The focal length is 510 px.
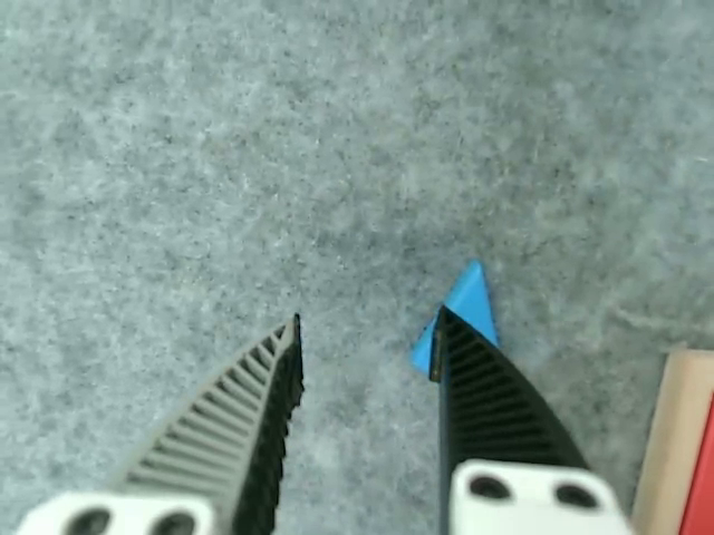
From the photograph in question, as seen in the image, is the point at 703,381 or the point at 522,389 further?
the point at 703,381

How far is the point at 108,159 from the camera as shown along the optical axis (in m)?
0.134

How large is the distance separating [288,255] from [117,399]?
0.205 ft

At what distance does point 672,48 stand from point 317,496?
0.534 feet

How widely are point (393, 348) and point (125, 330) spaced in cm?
7.5

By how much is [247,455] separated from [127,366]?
0.235ft

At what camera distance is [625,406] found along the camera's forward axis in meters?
0.153

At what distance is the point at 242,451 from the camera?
0.281ft

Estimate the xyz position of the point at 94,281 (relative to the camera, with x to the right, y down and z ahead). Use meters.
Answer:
(-0.068, 0.005, 0.137)

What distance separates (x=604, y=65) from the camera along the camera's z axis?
0.140m

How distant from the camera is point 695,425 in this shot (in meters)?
0.144

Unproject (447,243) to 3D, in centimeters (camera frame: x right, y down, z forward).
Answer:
(2.9, -0.5, 14.3)

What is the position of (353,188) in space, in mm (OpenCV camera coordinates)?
(2, -20, 139)

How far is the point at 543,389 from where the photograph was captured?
151 millimetres

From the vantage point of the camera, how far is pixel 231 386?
0.333 ft

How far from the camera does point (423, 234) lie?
0.142 m

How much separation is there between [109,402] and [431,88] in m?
0.124

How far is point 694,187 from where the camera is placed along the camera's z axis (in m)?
0.146

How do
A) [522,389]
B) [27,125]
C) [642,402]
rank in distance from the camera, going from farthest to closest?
[642,402]
[27,125]
[522,389]

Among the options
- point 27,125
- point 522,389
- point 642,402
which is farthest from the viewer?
point 642,402

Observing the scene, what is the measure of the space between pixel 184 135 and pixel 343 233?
0.162 ft

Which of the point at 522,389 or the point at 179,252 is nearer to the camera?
the point at 522,389
